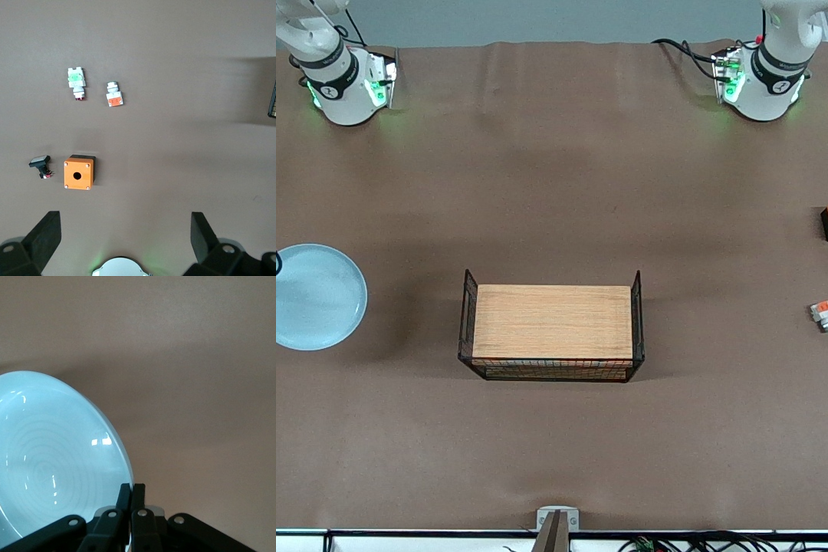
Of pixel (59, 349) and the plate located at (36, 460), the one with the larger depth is pixel (59, 349).
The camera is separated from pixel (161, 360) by 38.2 centimetres.
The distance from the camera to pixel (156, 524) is 10.9 centimetres.
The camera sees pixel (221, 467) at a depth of 44.8 centimetres.
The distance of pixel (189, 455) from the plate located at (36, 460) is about 32.3 centimetres.
